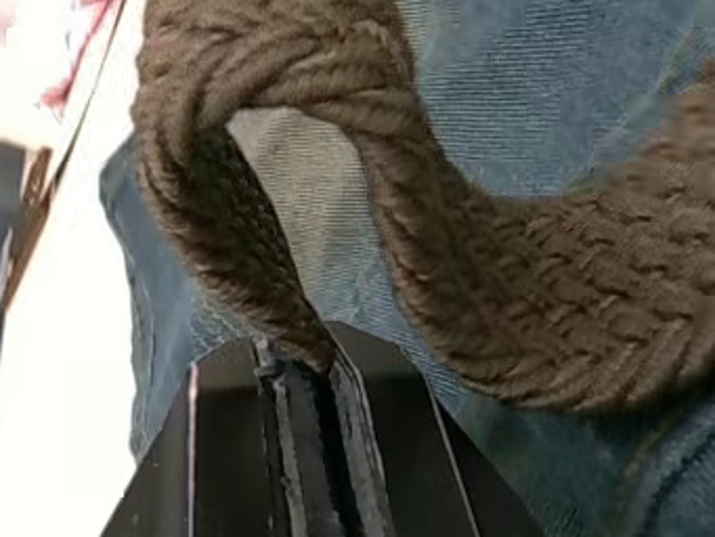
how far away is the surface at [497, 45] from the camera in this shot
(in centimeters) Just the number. 16.0
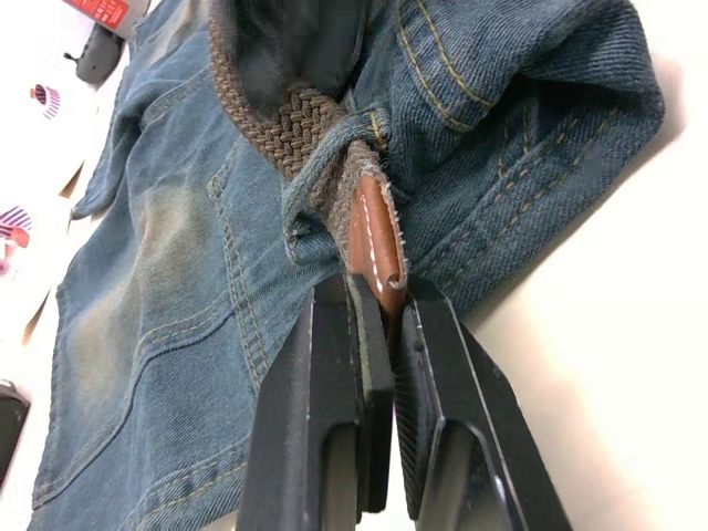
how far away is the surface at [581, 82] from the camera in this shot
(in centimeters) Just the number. 10.1
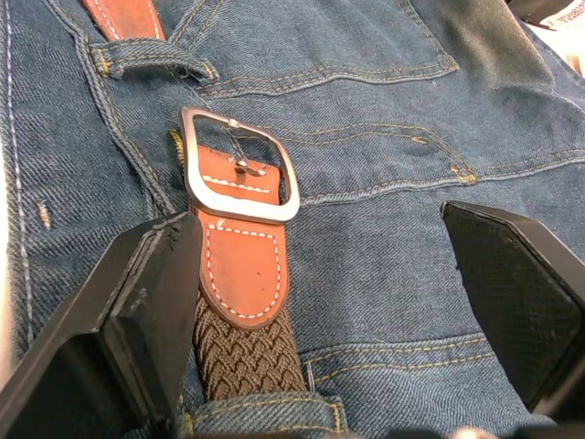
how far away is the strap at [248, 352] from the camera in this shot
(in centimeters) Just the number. 9.7
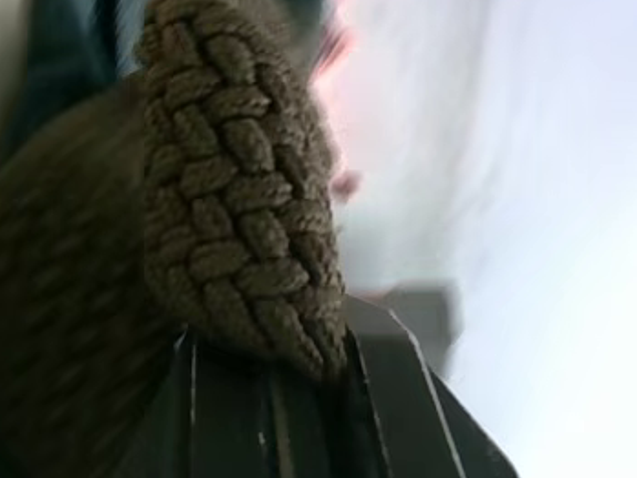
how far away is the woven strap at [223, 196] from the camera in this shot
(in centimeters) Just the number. 7.2
